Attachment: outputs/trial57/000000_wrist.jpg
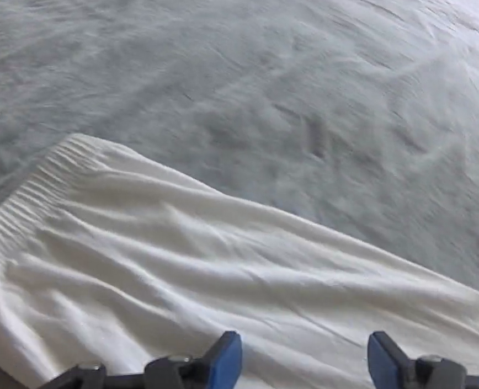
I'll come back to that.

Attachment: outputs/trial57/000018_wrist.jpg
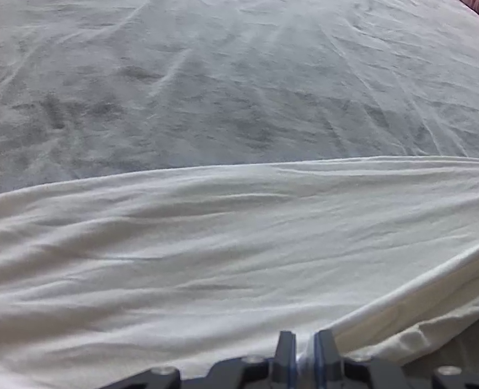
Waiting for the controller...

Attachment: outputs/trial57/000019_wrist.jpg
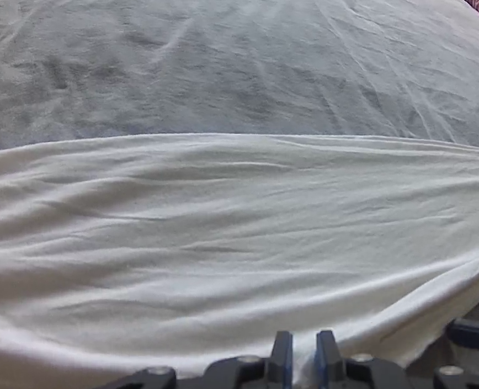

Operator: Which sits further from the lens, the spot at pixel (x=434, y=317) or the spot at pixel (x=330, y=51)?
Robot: The spot at pixel (x=330, y=51).
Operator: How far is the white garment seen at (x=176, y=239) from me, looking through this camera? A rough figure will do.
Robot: Around 201 millimeters.
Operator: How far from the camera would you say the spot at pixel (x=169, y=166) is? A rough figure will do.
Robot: Around 228 millimeters.
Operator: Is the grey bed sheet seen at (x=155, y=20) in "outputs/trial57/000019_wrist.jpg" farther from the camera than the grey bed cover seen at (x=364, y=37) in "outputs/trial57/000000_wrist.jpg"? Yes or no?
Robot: No.
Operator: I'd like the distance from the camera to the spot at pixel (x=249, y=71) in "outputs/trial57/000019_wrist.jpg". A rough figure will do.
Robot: Around 343 millimeters.
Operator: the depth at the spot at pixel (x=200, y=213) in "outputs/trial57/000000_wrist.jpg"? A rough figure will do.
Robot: Around 211 millimeters.
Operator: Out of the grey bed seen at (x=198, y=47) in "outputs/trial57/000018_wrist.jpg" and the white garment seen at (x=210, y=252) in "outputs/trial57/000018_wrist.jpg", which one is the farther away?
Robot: The grey bed.
